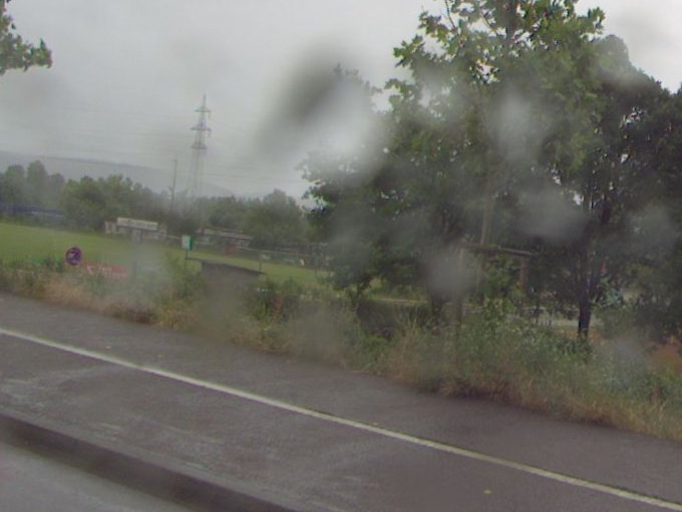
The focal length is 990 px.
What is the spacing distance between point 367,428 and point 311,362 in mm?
3386

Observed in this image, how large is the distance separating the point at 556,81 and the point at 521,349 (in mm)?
2769

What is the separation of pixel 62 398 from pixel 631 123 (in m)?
40.2

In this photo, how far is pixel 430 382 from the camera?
9.84 metres

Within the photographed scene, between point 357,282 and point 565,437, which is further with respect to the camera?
point 357,282

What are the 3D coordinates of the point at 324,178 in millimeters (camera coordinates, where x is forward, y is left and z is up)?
(44807, 532, 3299)

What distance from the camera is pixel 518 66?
37.7ft

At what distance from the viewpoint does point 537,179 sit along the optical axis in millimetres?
38911

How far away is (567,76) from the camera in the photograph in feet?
39.5

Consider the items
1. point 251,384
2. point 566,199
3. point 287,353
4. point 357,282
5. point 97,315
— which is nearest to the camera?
point 251,384

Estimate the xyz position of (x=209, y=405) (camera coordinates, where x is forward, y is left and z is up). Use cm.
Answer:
(833, 100, -115)

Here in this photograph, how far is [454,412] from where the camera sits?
8910mm

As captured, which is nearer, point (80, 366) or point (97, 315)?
point (80, 366)

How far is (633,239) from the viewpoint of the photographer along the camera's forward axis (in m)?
38.0

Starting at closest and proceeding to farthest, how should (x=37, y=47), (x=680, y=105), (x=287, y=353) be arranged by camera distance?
(x=287, y=353) → (x=37, y=47) → (x=680, y=105)

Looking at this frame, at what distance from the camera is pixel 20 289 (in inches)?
602

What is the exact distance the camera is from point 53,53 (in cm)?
1884

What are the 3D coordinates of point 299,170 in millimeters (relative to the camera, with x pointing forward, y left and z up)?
(45454, 1629, 3629)

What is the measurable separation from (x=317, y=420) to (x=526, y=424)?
196 cm

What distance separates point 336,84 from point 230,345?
115 feet

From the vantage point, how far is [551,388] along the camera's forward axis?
361 inches

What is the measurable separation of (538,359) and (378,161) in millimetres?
39989

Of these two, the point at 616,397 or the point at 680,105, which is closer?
the point at 616,397
